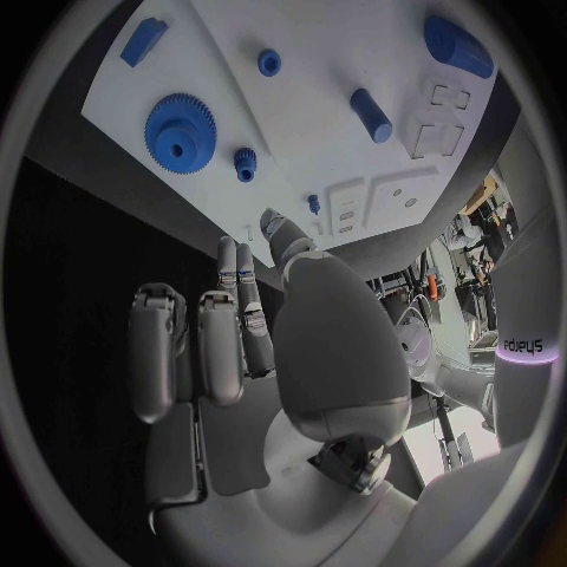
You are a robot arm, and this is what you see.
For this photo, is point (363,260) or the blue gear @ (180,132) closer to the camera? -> blue gear @ (180,132)
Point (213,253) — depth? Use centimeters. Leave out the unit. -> 29.3
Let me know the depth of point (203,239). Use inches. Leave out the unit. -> 9.6
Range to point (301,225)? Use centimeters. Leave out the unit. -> 25.1
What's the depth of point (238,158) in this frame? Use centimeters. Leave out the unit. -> 12.4
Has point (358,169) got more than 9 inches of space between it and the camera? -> No
